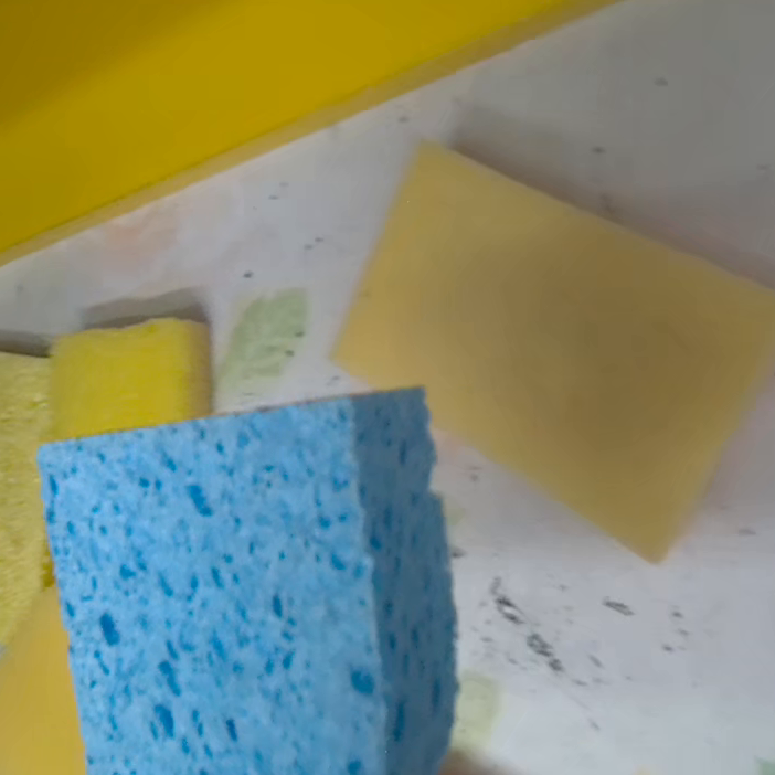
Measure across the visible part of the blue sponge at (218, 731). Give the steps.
Physical size ≈ 5.3 cm
Opposite edges: (86, 753), (455, 692)
Apparent size = √((455 - 86)² + (753 - 692)²) = 374 px
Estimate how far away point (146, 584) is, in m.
0.10
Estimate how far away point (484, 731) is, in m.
0.24
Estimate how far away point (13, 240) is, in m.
0.33
